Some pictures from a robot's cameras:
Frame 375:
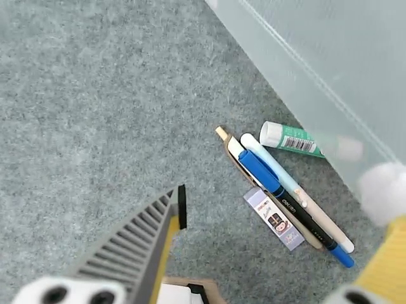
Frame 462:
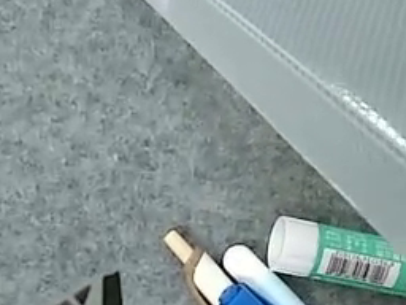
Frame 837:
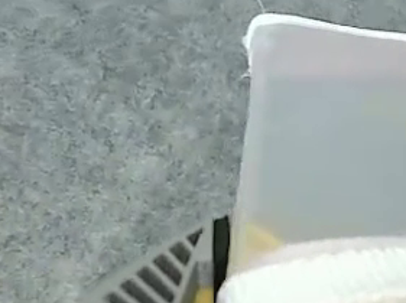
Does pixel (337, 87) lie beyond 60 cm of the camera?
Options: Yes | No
No

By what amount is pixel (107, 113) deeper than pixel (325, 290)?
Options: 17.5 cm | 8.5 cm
17.5 cm

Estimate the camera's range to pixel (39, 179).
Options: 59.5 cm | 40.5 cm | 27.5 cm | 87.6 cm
27.5 cm

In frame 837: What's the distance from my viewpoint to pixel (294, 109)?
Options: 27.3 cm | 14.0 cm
27.3 cm

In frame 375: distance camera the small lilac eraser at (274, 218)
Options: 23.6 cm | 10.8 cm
23.6 cm

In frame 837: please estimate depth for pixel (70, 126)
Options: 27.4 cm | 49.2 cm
27.4 cm

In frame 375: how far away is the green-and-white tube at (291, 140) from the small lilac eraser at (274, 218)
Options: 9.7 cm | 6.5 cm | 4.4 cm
6.5 cm

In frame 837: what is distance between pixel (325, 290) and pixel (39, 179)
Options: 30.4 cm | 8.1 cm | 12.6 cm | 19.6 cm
19.6 cm

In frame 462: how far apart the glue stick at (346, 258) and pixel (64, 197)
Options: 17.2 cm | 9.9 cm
9.9 cm

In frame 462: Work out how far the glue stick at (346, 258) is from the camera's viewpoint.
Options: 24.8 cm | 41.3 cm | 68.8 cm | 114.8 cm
24.8 cm

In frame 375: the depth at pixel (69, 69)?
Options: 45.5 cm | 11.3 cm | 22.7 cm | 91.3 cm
22.7 cm

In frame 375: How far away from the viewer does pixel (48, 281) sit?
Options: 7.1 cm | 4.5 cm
7.1 cm

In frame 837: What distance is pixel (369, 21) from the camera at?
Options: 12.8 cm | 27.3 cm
27.3 cm

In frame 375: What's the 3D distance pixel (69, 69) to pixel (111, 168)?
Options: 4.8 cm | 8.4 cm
8.4 cm

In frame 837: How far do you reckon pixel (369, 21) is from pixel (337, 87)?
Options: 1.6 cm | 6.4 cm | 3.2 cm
3.2 cm

